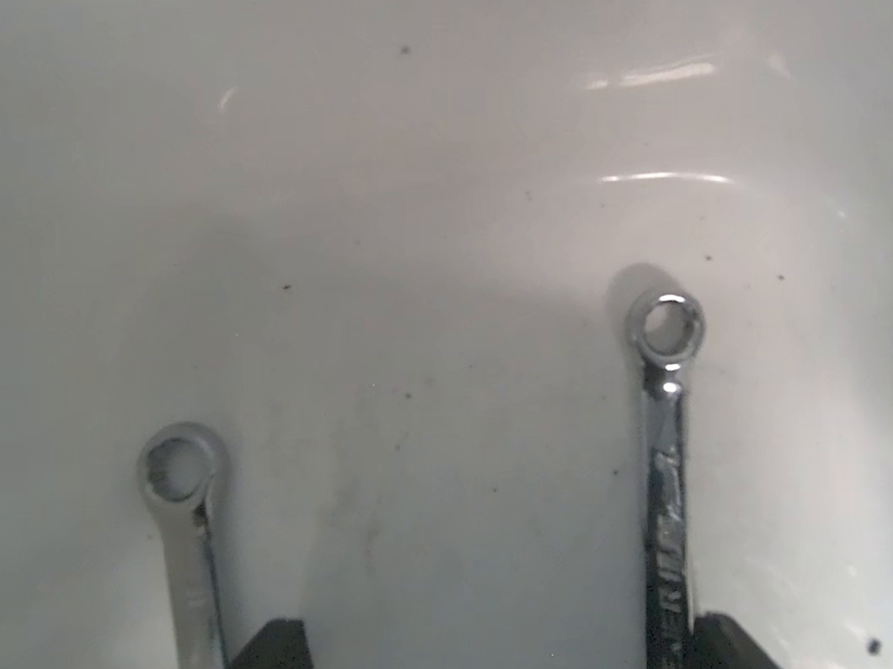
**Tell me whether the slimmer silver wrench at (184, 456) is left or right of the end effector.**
left

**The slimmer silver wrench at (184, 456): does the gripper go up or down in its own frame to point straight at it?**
up

